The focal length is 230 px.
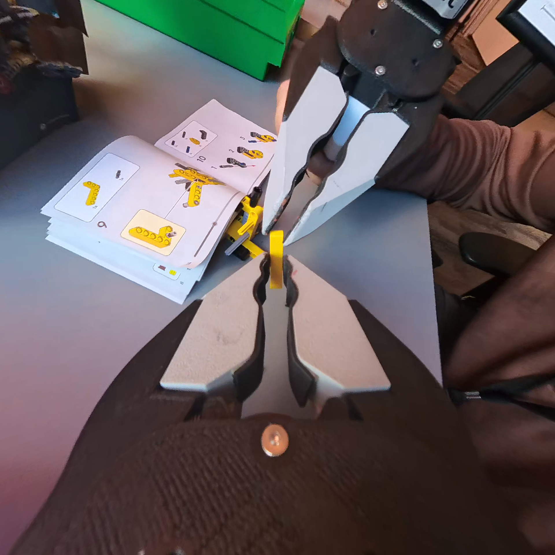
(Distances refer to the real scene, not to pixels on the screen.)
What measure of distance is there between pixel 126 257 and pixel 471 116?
3.031 ft

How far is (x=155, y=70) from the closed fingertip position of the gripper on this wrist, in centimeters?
29.1

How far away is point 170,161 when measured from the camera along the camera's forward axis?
0.590 ft

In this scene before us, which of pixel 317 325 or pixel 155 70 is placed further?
pixel 155 70

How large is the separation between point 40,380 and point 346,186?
0.200 metres

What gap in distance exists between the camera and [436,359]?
0.705 feet

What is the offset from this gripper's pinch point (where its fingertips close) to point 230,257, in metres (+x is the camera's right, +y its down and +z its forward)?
(-0.039, -0.002, 0.043)

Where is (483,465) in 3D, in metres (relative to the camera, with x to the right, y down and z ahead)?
(0.224, 0.204, 0.253)

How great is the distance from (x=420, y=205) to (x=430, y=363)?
0.215 meters

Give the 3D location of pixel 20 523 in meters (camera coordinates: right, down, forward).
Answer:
(-0.114, 0.109, 0.104)

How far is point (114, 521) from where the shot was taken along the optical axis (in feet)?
0.130

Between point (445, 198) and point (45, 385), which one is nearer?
point (45, 385)

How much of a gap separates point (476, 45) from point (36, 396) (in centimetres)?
760.0

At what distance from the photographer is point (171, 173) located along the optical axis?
17.3 cm

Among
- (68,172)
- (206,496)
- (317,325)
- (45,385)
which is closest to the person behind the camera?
(206,496)

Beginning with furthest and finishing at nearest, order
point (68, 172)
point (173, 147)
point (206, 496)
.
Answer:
point (173, 147), point (68, 172), point (206, 496)

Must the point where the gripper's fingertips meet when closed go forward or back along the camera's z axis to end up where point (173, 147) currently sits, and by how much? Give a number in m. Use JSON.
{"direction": "forward", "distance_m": 0.069}

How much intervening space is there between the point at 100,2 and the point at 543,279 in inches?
24.65

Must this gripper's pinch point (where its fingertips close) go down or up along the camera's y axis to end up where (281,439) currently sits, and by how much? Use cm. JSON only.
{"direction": "down", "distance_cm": 5.1}

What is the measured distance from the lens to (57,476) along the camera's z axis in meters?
0.113

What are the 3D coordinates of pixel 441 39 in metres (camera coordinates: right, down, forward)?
(0.098, -0.143, 0.140)

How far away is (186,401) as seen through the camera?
0.060 m

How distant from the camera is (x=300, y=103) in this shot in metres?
0.134

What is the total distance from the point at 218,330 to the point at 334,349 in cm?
4.0

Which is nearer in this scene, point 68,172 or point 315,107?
point 315,107

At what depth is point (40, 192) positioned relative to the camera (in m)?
0.169

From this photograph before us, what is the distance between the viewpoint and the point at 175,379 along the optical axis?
0.065 metres
